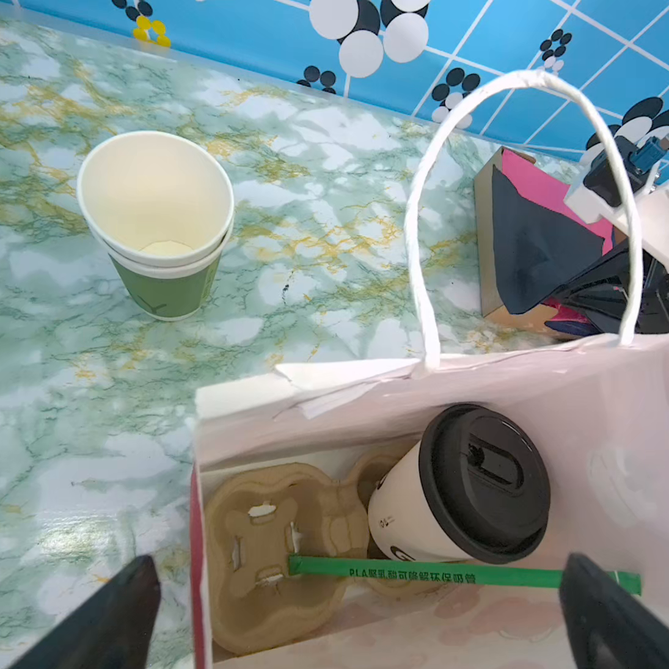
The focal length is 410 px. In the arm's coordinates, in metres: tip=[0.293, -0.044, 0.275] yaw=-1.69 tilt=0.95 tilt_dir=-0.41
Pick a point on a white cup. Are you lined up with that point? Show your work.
White cup: pixel (406, 508)
Spot straight below the gripper: (229, 552)
Offset right in the image ≈ 0.096 m
Offset up in the image ≈ 0.026 m
Image right, in the arm's axes = (cos(yaw), sin(yaw)) = (cos(-1.69), sin(-1.69)) = (-0.119, -0.993)
Image up, in the arm's axes = (-sin(yaw), cos(yaw)) = (0.993, -0.119)
Move = offset right * image right + offset up * image up = 0.096 * (-0.119, -0.993) + 0.026 * (0.993, -0.119) = (0.014, -0.098) m
Target = tip + move = (0.293, -0.044) + (0.014, -0.098) = (0.307, -0.142) m
Distance to move = sqrt(0.014^2 + (-0.098)^2) = 0.099 m
Lined up (within 0.02 m)? 0.099 >= 0.02, so no
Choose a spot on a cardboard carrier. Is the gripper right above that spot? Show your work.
Cardboard carrier: pixel (273, 527)
Spot straight below the gripper: (229, 552)
Offset right in the image ≈ 0.033 m
Offset up in the image ≈ 0.016 m
Image right, in the arm's axes = (cos(yaw), sin(yaw)) = (cos(-1.69), sin(-1.69)) = (-0.119, -0.993)
Image up, in the arm's axes = (-sin(yaw), cos(yaw)) = (0.993, -0.119)
Move = offset right * image right + offset up * image up = 0.033 * (-0.119, -0.993) + 0.016 * (0.993, -0.119) = (0.012, -0.035) m
Target = tip + move = (0.293, -0.044) + (0.012, -0.035) = (0.305, -0.079) m
Distance to move = sqrt(0.012^2 + (-0.035)^2) = 0.037 m
Lined up (within 0.02 m)? 0.037 >= 0.02, so no
